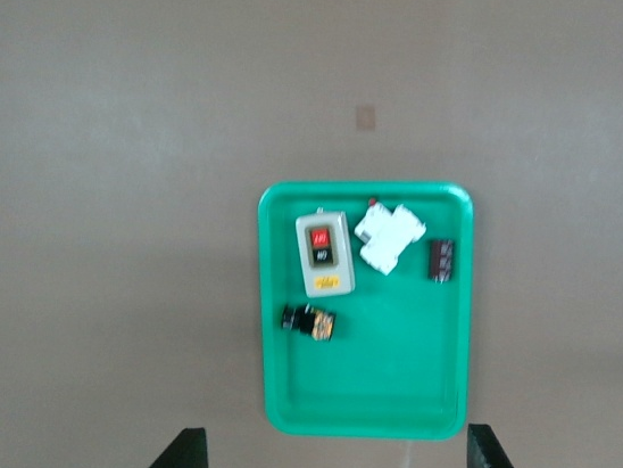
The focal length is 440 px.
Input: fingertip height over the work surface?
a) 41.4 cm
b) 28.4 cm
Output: a
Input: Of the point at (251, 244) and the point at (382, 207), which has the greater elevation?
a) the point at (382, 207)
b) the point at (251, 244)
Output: a
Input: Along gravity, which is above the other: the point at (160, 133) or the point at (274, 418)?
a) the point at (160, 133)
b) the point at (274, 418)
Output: b
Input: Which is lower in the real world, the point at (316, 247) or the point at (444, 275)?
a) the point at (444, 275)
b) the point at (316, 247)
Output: a
